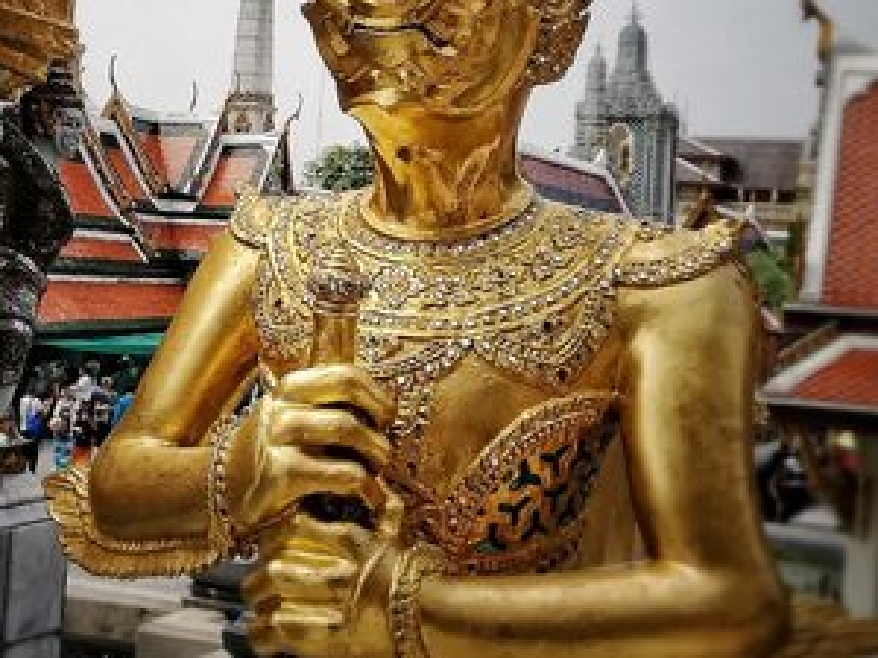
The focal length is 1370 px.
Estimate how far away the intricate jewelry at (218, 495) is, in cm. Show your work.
Endpoints: (223, 417), (220, 559)
True size ~ 11.8 cm
Apparent size = sqrt((223 - 220)**2 + (559 - 417)**2) = 142 px
Depth = focal length * true size / apparent size = 1370 * 11.8 / 142 = 113.8 cm
